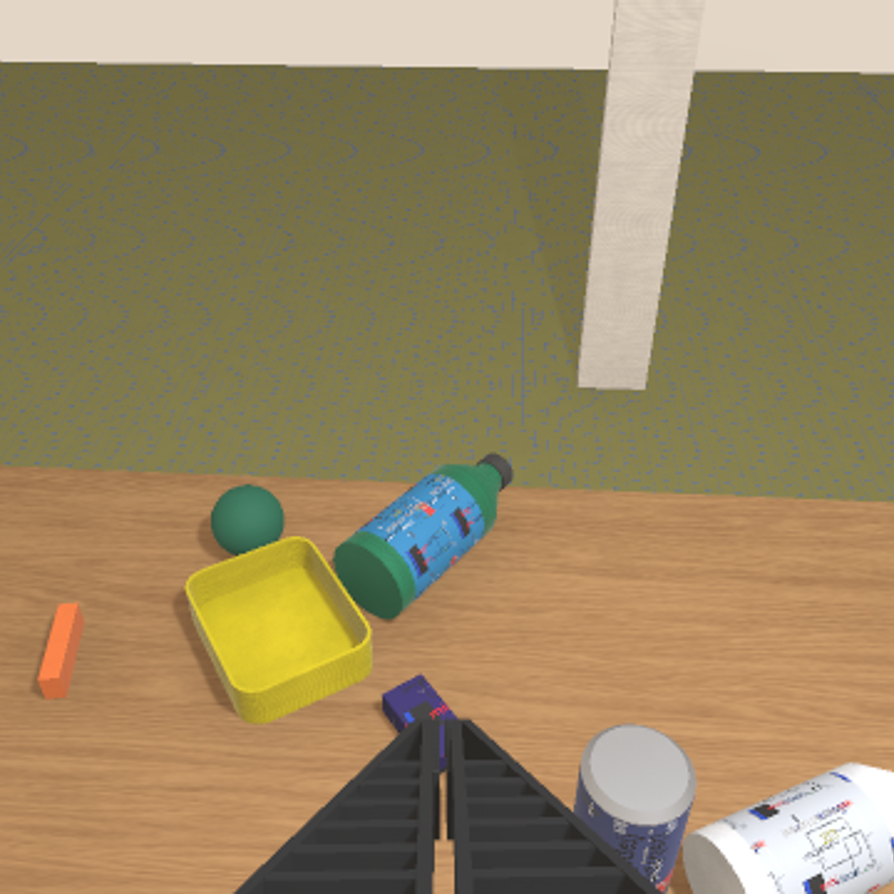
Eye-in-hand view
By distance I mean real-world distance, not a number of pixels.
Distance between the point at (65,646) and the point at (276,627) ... 143 mm
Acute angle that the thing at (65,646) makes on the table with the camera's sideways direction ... 82°
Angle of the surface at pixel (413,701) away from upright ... 90°
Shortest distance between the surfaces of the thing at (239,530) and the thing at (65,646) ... 108 mm
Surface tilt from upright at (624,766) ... 90°
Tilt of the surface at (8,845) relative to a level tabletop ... 0°
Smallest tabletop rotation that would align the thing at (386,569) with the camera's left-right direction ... 52°
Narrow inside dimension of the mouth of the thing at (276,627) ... 94 mm
